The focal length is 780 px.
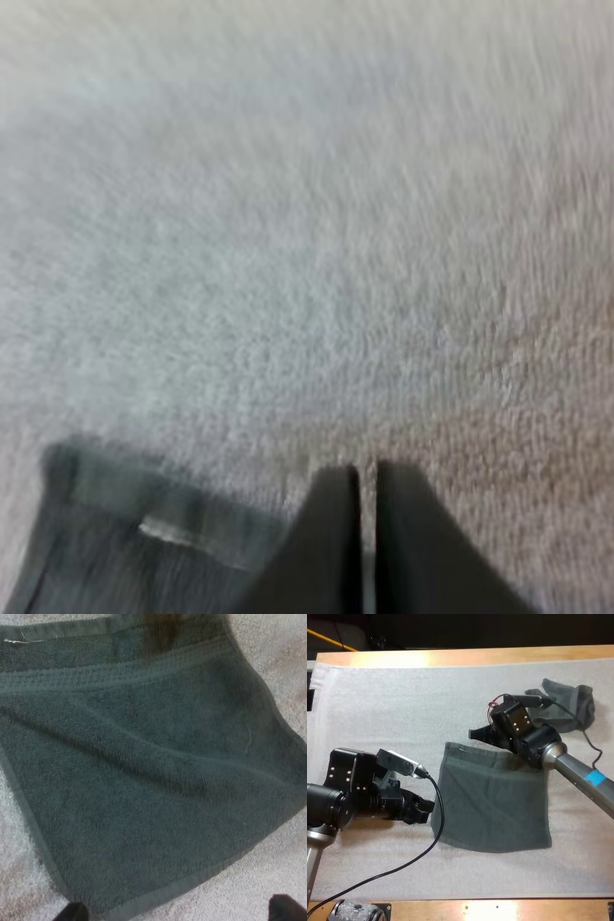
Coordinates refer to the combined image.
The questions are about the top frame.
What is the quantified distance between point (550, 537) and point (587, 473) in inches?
0.68

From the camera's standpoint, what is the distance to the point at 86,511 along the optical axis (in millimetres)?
218

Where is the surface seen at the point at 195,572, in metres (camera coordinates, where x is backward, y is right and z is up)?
(-0.203, -0.029, -0.069)

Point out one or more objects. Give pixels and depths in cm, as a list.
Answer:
- small label (179, 530): 20.8 cm

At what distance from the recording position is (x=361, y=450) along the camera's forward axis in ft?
0.652

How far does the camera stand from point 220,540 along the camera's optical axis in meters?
0.202

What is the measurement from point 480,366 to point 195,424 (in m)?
0.079

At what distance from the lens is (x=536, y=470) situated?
184mm

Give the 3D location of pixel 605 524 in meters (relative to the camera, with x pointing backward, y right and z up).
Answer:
(-0.176, 0.068, -0.050)

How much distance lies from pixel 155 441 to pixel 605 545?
0.389 ft

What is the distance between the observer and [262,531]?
7.71 inches

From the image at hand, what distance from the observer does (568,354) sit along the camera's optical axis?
0.626 ft

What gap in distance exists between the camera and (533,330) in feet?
0.642

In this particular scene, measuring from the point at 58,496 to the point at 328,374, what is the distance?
0.085 metres

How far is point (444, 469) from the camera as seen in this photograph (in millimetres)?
191
